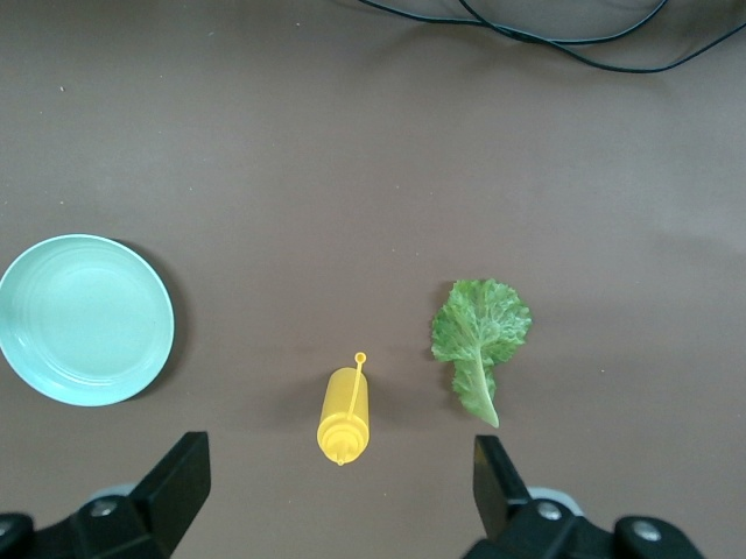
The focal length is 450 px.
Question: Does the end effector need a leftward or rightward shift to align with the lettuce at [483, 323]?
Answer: right

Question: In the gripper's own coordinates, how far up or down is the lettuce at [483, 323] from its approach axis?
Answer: down by 3.2 centimetres

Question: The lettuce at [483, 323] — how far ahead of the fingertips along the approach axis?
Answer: around 36.7 centimetres

